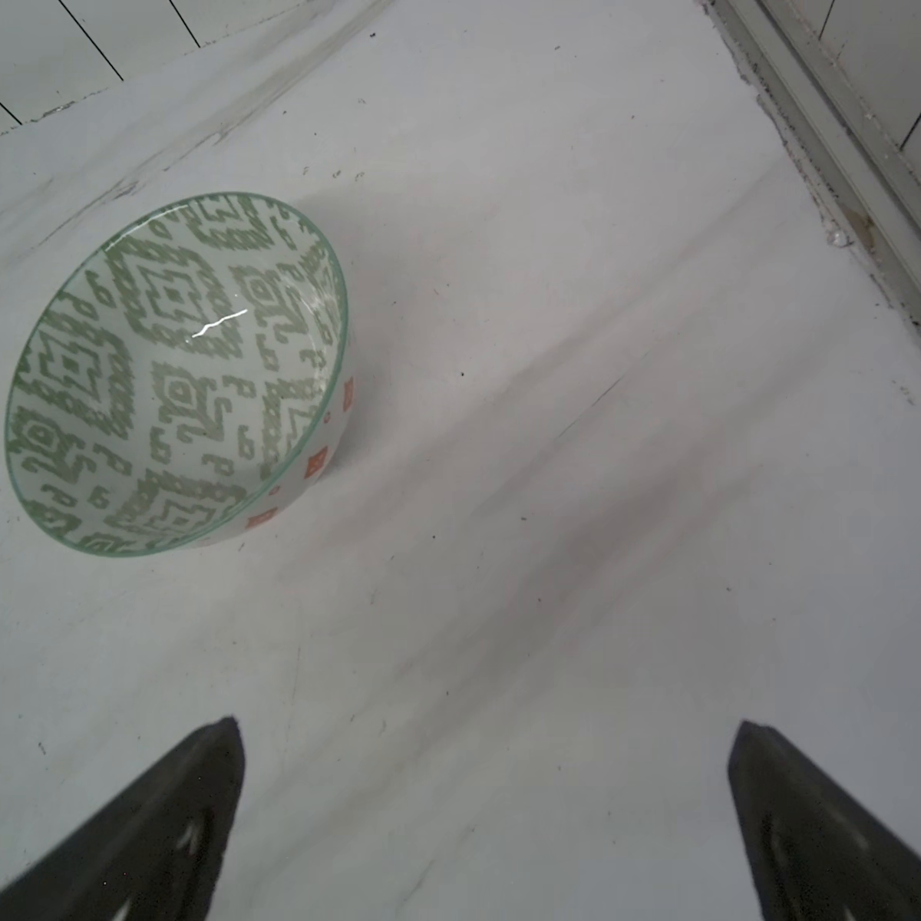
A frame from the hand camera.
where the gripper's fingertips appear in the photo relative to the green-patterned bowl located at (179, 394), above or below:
Below
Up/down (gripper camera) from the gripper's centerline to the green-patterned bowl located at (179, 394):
Up
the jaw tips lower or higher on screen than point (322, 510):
Lower
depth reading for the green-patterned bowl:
20.5 cm
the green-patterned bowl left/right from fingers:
12.5 cm left
